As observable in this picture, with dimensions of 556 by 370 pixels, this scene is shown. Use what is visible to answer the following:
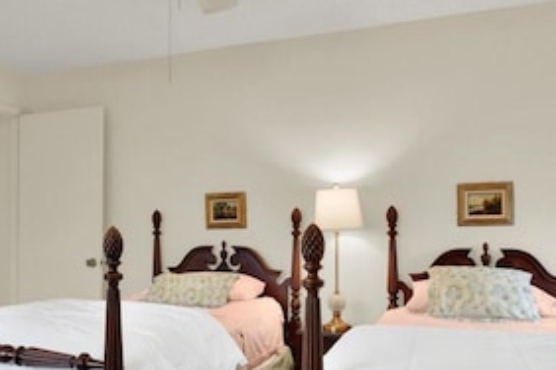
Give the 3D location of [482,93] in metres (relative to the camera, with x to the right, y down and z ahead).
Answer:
(1.21, -0.53, 3.87)

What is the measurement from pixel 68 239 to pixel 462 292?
297 centimetres

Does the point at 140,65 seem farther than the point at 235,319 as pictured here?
Yes

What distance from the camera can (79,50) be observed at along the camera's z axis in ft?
14.1

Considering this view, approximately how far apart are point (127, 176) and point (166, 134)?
1.49 feet

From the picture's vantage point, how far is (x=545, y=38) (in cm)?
381

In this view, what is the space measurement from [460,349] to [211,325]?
1131 millimetres

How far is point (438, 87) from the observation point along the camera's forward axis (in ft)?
12.9

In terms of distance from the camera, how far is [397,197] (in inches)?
155

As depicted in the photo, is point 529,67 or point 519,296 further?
point 529,67

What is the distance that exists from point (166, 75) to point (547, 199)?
8.86ft

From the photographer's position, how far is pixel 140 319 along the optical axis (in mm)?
2453

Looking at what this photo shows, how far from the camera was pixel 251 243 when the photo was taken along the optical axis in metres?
4.16

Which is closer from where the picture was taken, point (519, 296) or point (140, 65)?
point (519, 296)

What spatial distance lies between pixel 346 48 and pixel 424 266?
1.53 metres

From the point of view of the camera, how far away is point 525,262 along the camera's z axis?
3.65m

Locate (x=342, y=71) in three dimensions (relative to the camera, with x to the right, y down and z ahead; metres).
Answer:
(0.40, -0.74, 4.12)

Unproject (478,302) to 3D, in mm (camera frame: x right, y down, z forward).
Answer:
(1021, 625, 3175)

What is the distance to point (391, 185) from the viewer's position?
3.96 metres

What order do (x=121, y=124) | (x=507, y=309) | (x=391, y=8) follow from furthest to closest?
1. (x=121, y=124)
2. (x=391, y=8)
3. (x=507, y=309)

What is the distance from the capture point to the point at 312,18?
3893mm

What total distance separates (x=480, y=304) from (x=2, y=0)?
317 centimetres

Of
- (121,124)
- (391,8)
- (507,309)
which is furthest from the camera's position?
(121,124)
